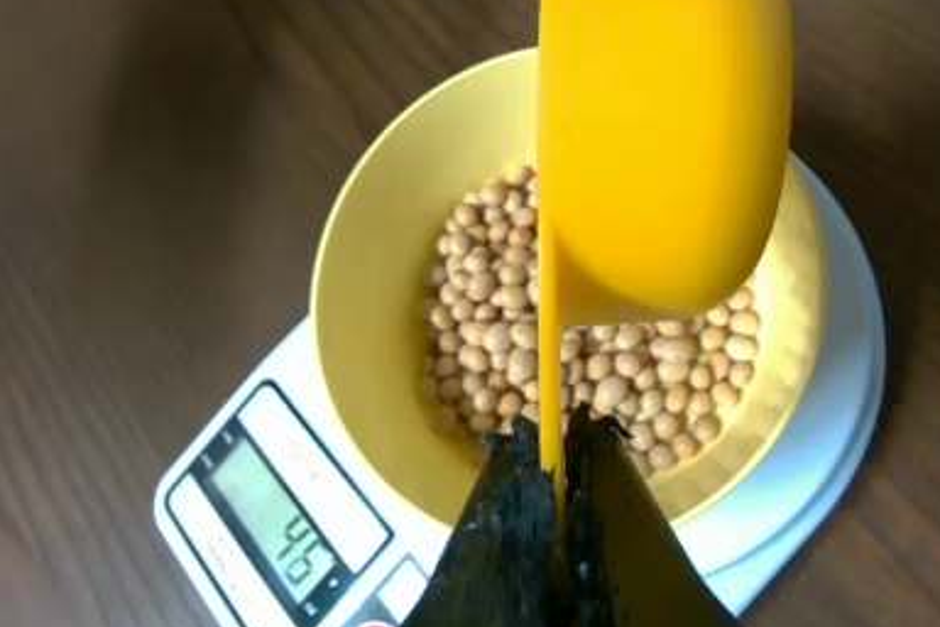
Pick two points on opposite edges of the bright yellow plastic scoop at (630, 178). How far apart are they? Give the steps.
True size ≈ 3.0 cm
Edges: (538, 176), (780, 182)
Apparent size = √((780 - 538)² + (182 - 176)²) = 242 px
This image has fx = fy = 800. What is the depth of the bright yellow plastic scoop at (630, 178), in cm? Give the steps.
Depth = focal length × true size / apparent size = 800 × 3.0 / 242 = 9.9 cm
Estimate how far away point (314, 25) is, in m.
0.335
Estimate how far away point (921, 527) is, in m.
0.217
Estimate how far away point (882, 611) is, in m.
0.212
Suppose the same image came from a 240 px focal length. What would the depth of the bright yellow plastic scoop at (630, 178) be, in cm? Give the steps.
Depth = focal length × true size / apparent size = 240 × 3.0 / 242 = 3.0 cm
